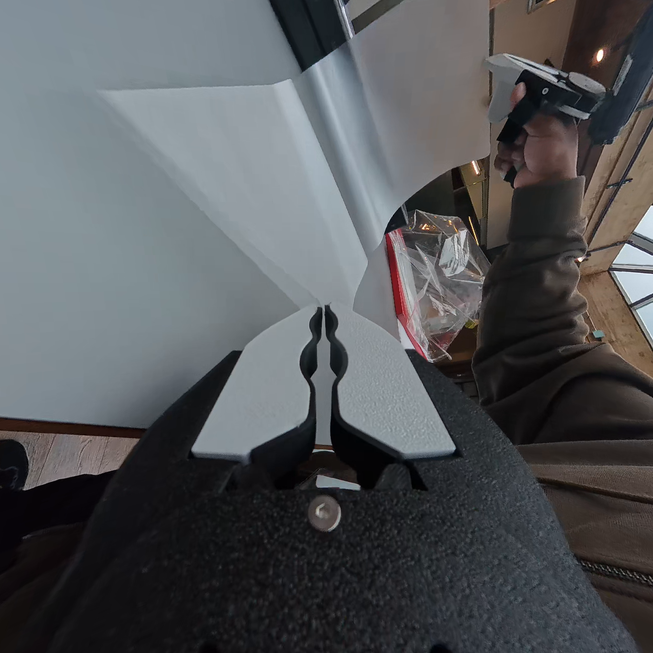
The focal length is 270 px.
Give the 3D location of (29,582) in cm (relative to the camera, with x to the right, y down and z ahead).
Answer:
(-24.2, 20.8, 22.3)

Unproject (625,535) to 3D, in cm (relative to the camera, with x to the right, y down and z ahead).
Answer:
(22.4, 15.6, 20.5)

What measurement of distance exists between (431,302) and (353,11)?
4.004 meters

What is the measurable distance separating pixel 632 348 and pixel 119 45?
6730 millimetres

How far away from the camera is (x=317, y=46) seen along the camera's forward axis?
0.332 metres

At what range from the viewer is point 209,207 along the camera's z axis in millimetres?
144

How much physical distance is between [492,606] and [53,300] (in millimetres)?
119

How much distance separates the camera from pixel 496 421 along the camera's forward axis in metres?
0.414

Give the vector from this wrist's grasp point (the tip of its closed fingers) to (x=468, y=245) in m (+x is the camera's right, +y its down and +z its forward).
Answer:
(0.315, -0.170, 0.462)

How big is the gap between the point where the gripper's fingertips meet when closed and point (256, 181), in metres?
0.117

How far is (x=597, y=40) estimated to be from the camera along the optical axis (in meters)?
3.110

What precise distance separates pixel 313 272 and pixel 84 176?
0.172 meters

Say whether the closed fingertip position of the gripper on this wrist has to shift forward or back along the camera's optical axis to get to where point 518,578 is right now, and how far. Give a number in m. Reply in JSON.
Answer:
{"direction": "back", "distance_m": 0.102}

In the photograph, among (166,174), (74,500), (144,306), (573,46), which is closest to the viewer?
(144,306)

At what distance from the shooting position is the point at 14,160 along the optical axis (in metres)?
0.078

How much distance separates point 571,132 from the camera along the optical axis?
34.2 cm

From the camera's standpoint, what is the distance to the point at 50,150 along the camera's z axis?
0.086 metres

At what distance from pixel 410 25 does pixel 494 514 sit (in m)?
0.456

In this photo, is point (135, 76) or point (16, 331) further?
point (135, 76)

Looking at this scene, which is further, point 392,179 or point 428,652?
point 392,179

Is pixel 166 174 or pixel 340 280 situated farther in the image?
pixel 340 280

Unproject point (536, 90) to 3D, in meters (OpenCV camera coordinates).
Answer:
(0.250, -0.281, 0.327)

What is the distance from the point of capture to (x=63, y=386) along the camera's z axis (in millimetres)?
76

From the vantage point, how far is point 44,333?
0.075 meters

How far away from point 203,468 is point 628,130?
469.2 centimetres

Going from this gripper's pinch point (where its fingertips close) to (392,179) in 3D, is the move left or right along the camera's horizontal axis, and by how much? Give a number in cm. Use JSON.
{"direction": "right", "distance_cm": 9.9}

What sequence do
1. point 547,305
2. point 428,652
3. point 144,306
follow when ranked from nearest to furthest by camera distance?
point 428,652 < point 144,306 < point 547,305
